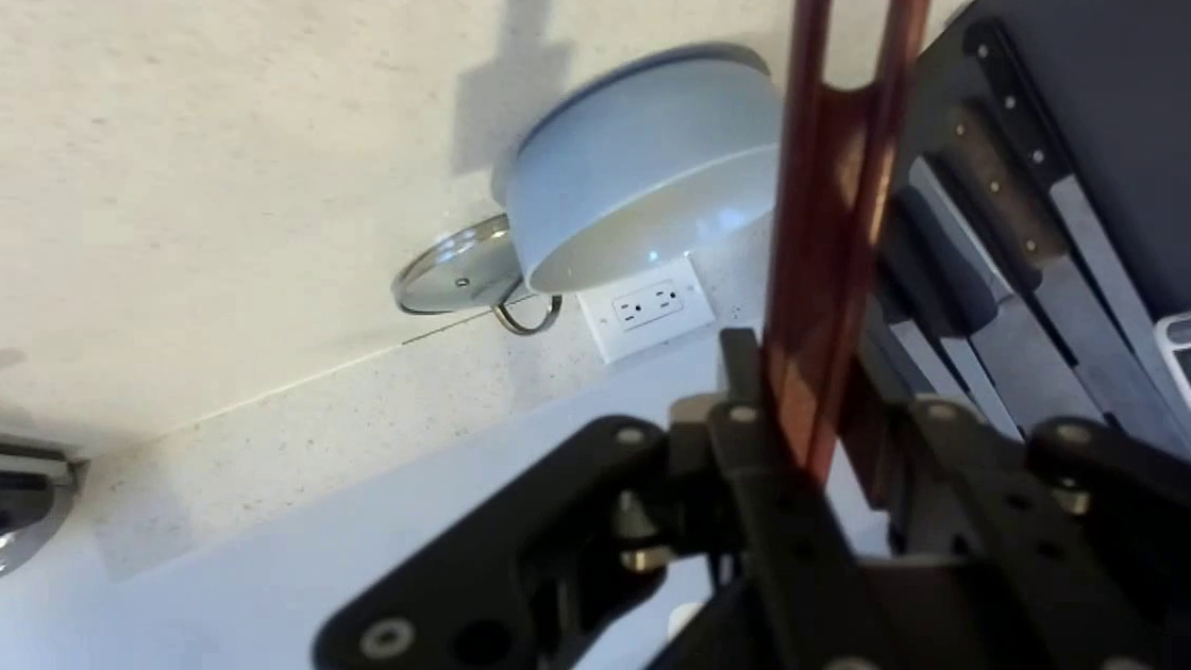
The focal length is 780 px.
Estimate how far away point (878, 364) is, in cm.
14.7
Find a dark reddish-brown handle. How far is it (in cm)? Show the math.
Location: (840, 131)
Opposite edges: (777, 192), (883, 211)
Size in the image = √((883 − 777)² + (211 − 192)²) = 108 px
Actual size ≈ 1.7 cm
Depth = focal length × actual size ÷ size in the image = 780 × 1.7 ÷ 108 = 12.3 cm
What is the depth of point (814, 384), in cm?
13.7
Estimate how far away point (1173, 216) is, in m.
0.416
